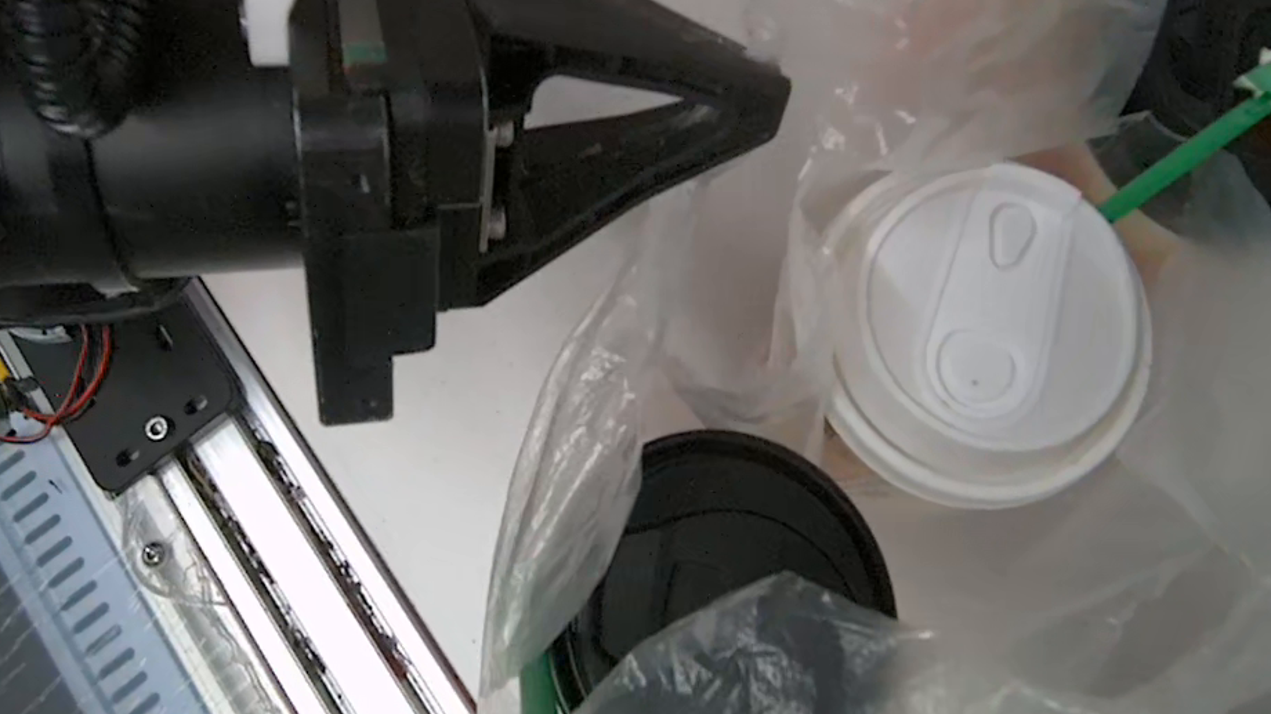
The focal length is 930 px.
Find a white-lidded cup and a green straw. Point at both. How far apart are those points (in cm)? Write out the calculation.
White-lidded cup: at (994, 330), depth ≈ 23.8 cm
Green straw: at (1122, 205), depth ≈ 24.2 cm
Gap across the image ≈ 4.7 cm
Depth gap = 24.2 − 23.8 = 0.4 cm
Total distance = √(gap across the image² + depth gap²) = √(4.7² + 0.4²) = 4.7 cm
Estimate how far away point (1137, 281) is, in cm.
23.9
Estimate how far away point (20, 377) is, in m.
0.43
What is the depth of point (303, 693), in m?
0.39
